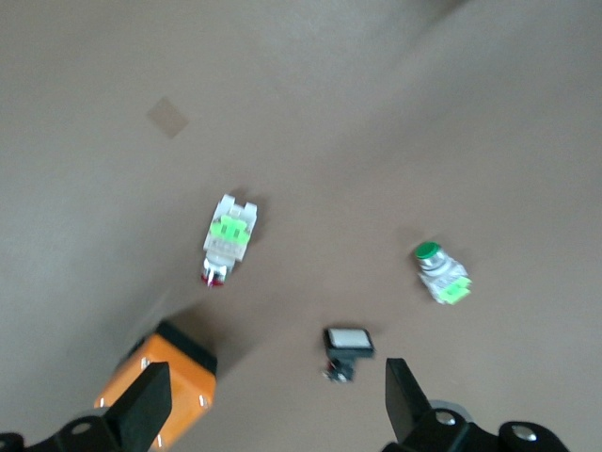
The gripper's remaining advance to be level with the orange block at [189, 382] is 15.0 centimeters.
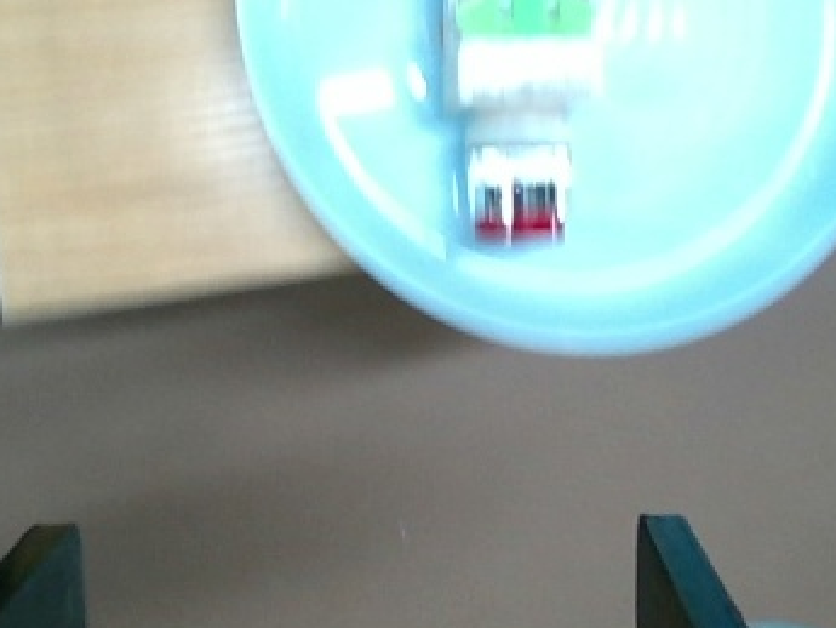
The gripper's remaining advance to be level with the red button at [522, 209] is 7.3 centimeters.
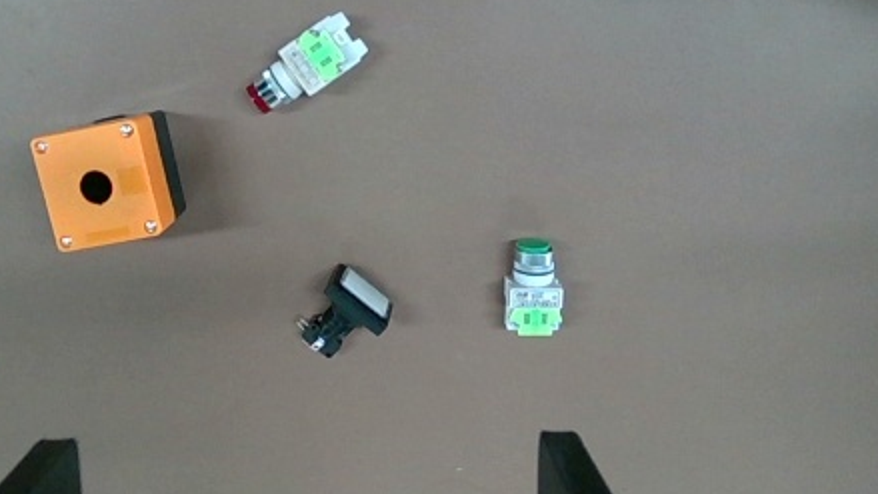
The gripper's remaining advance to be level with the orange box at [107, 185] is 33.7 centimeters.
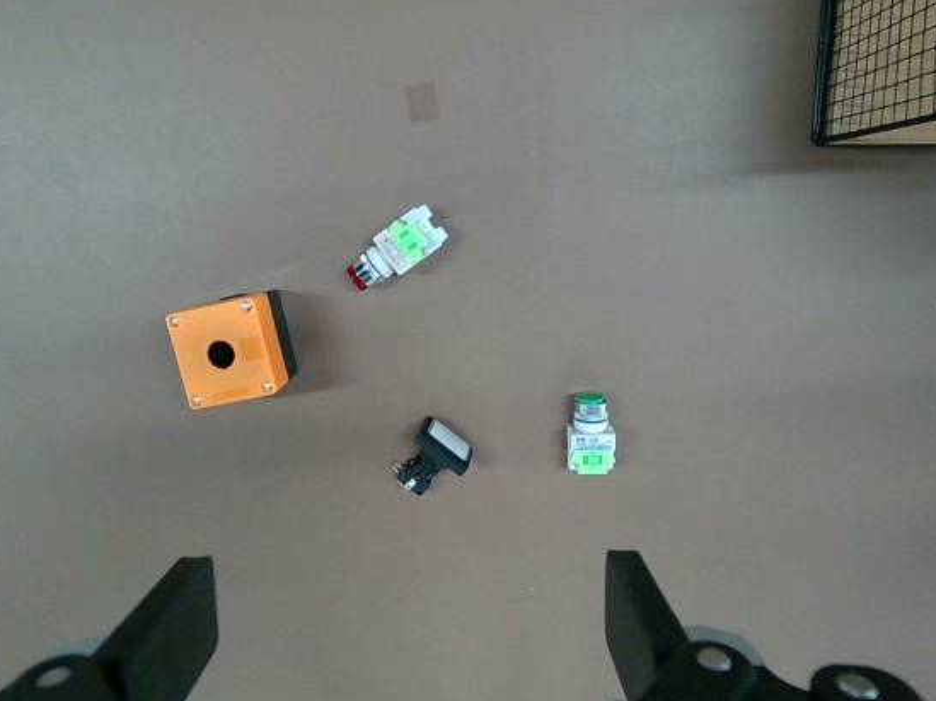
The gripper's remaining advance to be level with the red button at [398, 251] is 37.2 centimeters.
